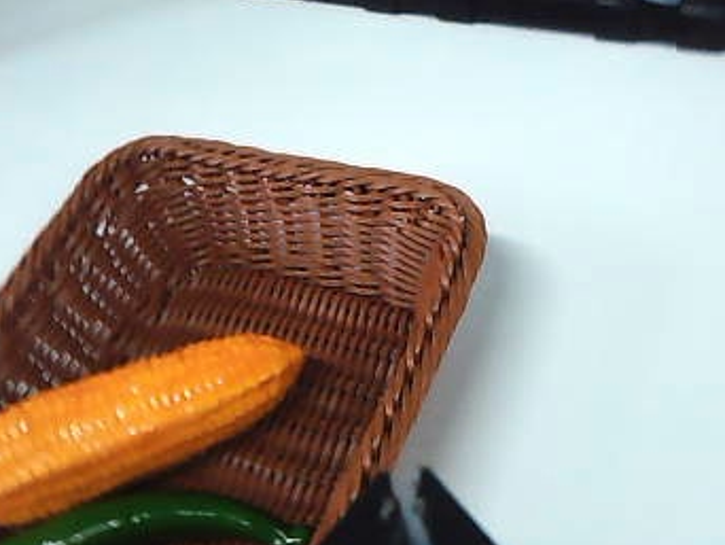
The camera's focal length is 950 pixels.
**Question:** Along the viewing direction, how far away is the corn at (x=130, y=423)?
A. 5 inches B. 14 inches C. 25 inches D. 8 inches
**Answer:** B

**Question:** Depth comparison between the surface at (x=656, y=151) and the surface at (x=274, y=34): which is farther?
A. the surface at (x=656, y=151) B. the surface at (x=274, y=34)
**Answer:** B

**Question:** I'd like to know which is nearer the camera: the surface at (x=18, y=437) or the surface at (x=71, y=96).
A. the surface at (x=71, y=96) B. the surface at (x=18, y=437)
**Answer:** B

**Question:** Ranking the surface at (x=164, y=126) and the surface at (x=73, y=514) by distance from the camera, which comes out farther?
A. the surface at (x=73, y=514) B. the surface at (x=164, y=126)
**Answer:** B

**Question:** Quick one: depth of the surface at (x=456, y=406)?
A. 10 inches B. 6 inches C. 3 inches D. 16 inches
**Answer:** D

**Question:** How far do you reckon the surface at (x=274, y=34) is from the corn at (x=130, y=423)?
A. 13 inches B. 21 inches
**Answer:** A

